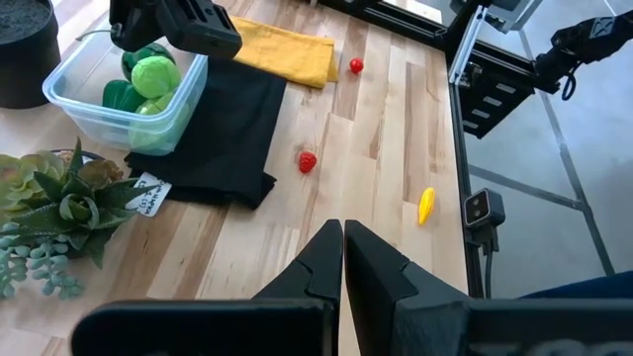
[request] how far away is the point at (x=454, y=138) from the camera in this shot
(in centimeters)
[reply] I'd estimate 56.0 cm.
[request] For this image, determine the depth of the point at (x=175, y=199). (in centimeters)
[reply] Looks like 36.4 cm.
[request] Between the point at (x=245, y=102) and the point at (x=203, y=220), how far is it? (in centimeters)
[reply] ~18.4 cm
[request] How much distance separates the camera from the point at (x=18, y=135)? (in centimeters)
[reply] It's 35.1 cm away.
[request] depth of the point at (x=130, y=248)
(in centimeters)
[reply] Roughly 32.4 cm.
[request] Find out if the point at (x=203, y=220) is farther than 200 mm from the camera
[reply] Yes.
